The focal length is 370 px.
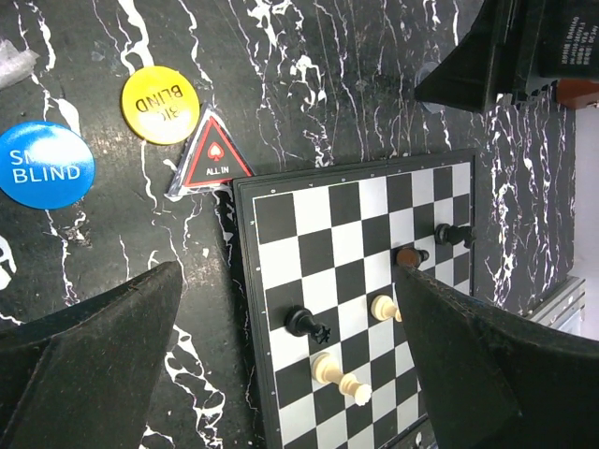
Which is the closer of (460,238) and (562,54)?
(562,54)

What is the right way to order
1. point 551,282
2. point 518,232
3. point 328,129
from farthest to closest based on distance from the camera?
point 551,282
point 518,232
point 328,129

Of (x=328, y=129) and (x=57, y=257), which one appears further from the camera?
(x=328, y=129)

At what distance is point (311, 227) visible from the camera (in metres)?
0.302

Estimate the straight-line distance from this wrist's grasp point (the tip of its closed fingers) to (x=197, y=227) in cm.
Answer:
13.9

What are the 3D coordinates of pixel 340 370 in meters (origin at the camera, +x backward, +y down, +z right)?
(-0.311, 0.122, 0.040)

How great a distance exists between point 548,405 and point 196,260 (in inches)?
9.42

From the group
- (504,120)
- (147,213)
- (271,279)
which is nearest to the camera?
(147,213)

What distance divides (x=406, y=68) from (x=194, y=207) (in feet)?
0.870

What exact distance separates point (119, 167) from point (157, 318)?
14.7 centimetres

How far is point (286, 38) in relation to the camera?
0.965 feet

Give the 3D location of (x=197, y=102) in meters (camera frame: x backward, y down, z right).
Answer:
(-0.254, -0.087, -0.066)

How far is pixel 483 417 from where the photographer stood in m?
0.081

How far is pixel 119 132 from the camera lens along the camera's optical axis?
23.3 centimetres

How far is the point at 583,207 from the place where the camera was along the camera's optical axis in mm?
666

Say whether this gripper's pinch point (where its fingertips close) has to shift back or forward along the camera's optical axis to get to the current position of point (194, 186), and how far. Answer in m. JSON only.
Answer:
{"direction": "forward", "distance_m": 0.106}

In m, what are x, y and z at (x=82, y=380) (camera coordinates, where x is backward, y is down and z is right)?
(-0.080, 0.034, -0.046)

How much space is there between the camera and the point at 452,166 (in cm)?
40.5

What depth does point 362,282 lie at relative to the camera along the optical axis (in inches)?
13.50

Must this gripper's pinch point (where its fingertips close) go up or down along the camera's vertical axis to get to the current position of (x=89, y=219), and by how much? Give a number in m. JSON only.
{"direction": "up", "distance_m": 0.023}

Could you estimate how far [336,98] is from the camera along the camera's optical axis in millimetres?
329

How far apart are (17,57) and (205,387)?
247mm

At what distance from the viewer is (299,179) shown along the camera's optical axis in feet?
0.957

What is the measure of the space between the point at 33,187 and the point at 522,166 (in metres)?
0.597

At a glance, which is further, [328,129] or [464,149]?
[464,149]

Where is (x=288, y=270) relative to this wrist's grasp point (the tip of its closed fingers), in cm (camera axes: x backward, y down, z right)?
(-14.5, 1.6, -0.1)

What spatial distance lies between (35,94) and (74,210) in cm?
6.8
